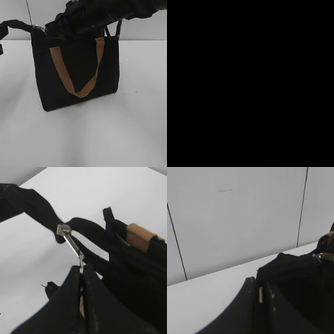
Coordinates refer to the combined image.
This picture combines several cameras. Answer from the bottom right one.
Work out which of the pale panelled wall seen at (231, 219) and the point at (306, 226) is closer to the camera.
the pale panelled wall seen at (231, 219)

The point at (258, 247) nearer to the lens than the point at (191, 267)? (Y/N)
N

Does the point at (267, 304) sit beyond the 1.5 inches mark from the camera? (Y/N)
Y

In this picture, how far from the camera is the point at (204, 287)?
17.7 inches

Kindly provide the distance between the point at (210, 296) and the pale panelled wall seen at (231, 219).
8.4 inches

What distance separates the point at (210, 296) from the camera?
16.7 inches

